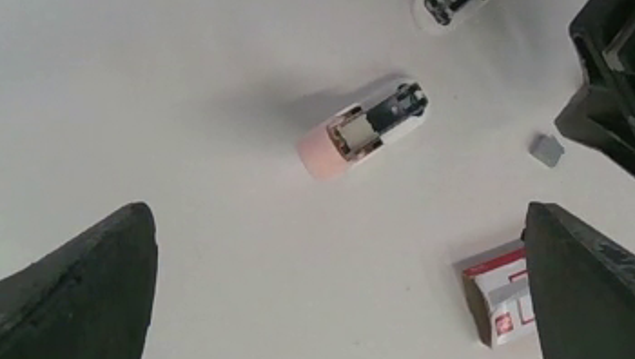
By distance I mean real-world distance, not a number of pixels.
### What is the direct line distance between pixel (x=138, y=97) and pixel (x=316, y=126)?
89 mm

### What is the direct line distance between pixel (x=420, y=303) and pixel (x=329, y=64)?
132 mm

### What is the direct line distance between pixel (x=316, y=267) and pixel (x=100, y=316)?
275 mm

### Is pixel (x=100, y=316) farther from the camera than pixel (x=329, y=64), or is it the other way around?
Pixel (x=329, y=64)

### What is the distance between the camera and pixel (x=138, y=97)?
380 mm

